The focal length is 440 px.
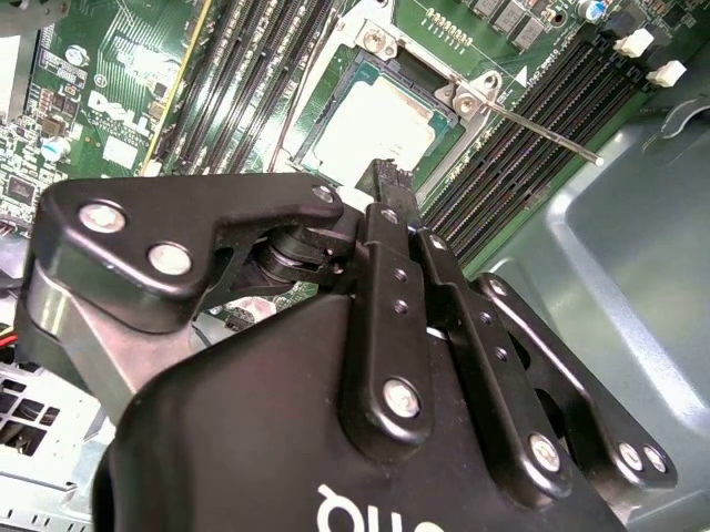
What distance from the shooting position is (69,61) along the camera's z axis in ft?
0.586

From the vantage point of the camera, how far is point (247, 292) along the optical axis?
4.65 inches

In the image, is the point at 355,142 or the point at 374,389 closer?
the point at 374,389

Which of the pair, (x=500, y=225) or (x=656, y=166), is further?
(x=500, y=225)

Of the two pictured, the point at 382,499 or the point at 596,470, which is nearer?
the point at 382,499

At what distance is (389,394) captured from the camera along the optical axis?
2.64 inches

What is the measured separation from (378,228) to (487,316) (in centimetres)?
3.8

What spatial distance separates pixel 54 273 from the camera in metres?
0.070

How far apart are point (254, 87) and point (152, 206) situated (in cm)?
12.2

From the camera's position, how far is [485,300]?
0.110 metres

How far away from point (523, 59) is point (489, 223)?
0.079 m

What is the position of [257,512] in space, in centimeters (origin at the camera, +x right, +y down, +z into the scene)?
(-1.1, 2.9, 5.1)

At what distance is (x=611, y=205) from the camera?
19.3cm

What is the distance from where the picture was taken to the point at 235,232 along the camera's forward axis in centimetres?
9.3

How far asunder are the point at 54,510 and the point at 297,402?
26.3 centimetres

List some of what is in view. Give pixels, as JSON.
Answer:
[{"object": "thin steel latch lever", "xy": [544, 133]}]

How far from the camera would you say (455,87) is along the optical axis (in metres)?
0.184

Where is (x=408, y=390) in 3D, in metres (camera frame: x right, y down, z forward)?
(0.009, 0.020, 0.070)
